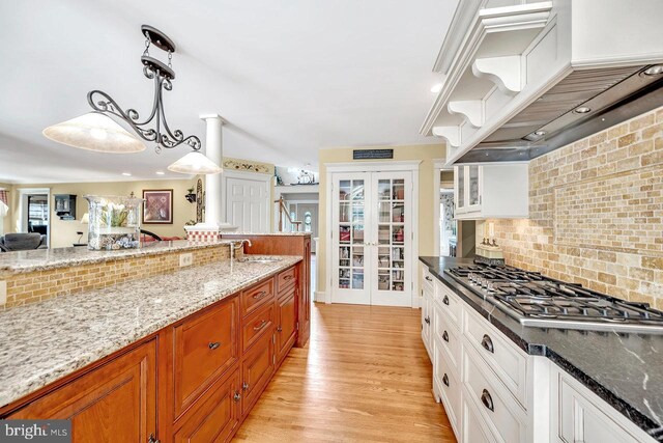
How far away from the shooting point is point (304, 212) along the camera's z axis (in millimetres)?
10383

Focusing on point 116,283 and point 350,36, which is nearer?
point 116,283

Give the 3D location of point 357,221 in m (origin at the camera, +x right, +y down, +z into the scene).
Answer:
(0.41, 0.00, 4.09)

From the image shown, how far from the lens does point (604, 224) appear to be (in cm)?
126

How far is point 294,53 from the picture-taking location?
6.18ft

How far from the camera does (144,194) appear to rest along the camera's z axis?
24.1 ft

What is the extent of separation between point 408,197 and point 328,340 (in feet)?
7.59

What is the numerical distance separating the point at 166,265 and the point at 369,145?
3.18 meters

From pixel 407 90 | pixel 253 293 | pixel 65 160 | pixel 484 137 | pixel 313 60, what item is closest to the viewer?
pixel 484 137

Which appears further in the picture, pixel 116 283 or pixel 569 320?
pixel 116 283

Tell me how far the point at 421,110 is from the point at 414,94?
0.36m

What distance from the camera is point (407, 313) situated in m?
3.61

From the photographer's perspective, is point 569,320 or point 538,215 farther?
point 538,215

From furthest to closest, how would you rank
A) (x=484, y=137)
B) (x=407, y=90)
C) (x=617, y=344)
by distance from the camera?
1. (x=407, y=90)
2. (x=484, y=137)
3. (x=617, y=344)

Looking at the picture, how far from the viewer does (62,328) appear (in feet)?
2.64

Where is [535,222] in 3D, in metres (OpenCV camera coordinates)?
(1.42, 0.01, 1.84)

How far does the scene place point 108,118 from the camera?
1.39 metres

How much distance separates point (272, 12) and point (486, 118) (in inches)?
52.6

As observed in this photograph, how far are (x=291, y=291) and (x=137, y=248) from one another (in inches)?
47.9

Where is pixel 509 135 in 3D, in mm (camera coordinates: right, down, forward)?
(959, -464, 1427)

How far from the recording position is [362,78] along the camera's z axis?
2.21 m

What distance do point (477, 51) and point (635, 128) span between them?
2.49ft

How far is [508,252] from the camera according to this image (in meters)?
2.20
